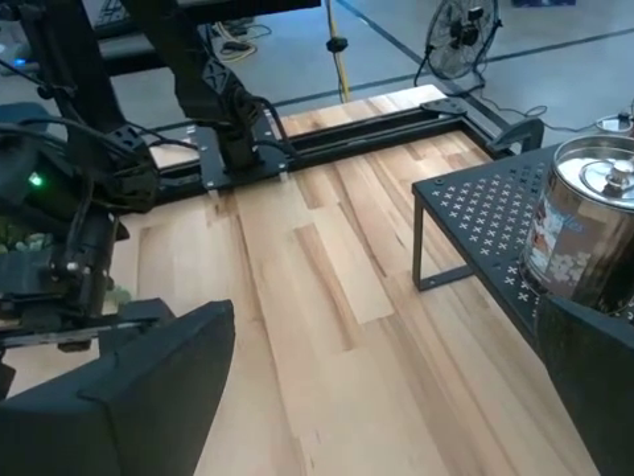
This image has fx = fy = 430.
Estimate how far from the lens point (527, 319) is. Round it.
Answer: About 27 cm.
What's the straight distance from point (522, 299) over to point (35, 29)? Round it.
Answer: About 42 cm.
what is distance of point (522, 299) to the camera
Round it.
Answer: About 28 cm.
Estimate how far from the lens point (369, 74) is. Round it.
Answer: About 298 cm.
